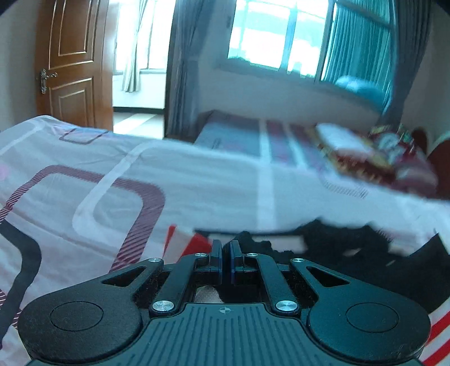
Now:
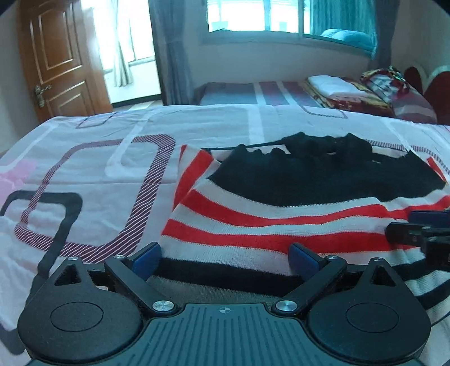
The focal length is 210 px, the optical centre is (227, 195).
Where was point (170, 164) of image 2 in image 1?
[153, 237]
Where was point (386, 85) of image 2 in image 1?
[392, 145]
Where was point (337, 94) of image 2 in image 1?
[343, 150]
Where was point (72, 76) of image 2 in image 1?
[81, 70]
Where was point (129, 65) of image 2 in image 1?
[140, 72]
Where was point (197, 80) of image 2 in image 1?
[203, 105]
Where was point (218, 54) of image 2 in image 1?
[230, 83]
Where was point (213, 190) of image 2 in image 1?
hidden
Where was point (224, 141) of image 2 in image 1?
[225, 214]
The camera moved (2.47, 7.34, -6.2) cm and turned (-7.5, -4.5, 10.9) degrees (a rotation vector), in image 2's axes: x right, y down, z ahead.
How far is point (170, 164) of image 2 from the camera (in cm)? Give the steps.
In image 1: (153, 237)
Lens distortion: too large to triangulate
Depth ≈ 28.7 cm
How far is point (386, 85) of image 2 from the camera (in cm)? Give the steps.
In image 1: (392, 145)
Lens distortion: too large to triangulate
Depth ≈ 108.8 cm
